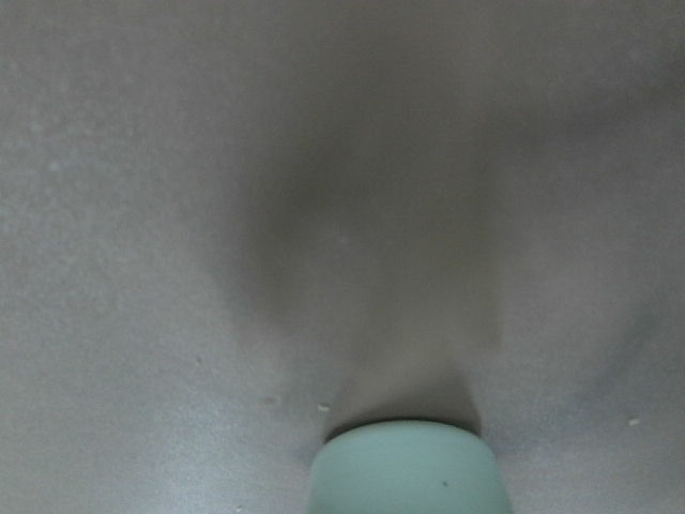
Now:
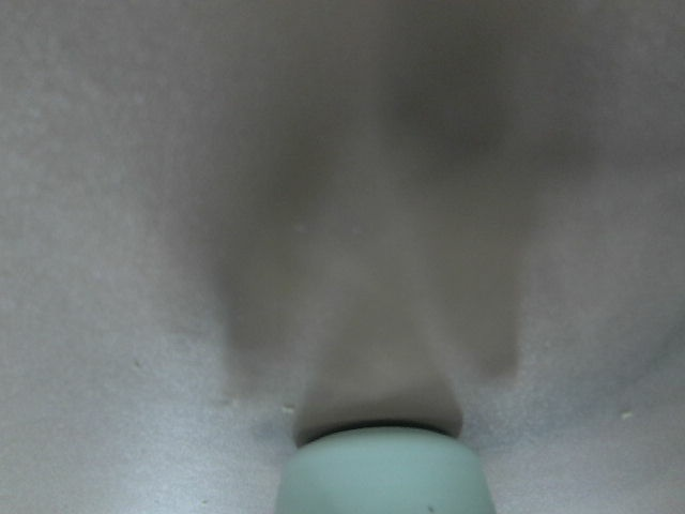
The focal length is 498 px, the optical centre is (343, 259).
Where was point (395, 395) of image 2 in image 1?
[419, 396]
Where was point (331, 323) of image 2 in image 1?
[364, 324]
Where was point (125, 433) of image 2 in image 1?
[178, 429]
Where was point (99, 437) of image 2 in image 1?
[154, 433]
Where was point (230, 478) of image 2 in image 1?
[266, 480]
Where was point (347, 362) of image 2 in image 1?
[377, 362]
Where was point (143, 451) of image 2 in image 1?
[191, 449]
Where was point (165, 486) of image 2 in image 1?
[206, 488]
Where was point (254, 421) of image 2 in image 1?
[292, 420]
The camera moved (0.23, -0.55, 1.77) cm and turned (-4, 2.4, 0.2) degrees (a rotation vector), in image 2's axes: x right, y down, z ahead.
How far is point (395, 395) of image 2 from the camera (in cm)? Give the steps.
Same point in image 1: (419, 396)
Lens distortion: small
With the camera's turn undone = (419, 396) rotated by (4, -2.4, -0.2) degrees = (397, 358)
Disparity in y = 358 - 395 = -37 px
Pixels from centre = 358 - 259 = 99 px
Depth = (focal length * move down - pixels from centre * move ahead) / disparity = (498 * (-0.55) - 99 * 1.77) / (-37) = (-273.9 - 175.23) / (-37) = -449.13 / (-37) = 12.1 cm
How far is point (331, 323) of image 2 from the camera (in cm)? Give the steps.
Same point in image 1: (364, 324)
Lens distortion: small
With the camera's turn undone = (364, 324) rotated by (4, -2.4, -0.2) degrees = (343, 289)
Disparity in y = 289 - 323 = -34 px
Pixels from centre = 289 - 259 = 30 px
Depth = (focal length * move down - pixels from centre * move ahead) / disparity = (498 * (-0.55) - 30 * 1.77) / (-34) = (-273.9 - 53.1) / (-34) = -327 / (-34) = 9.6 cm
